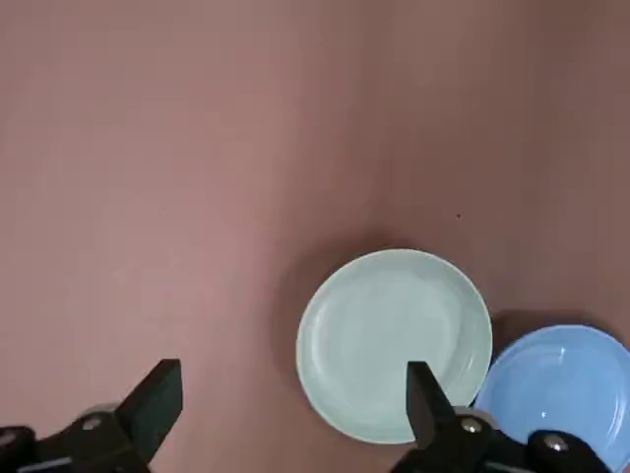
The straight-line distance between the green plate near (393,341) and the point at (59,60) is 42.0 cm.
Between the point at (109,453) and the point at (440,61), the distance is 41.2 cm.
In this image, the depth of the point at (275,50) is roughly 36.7 cm.
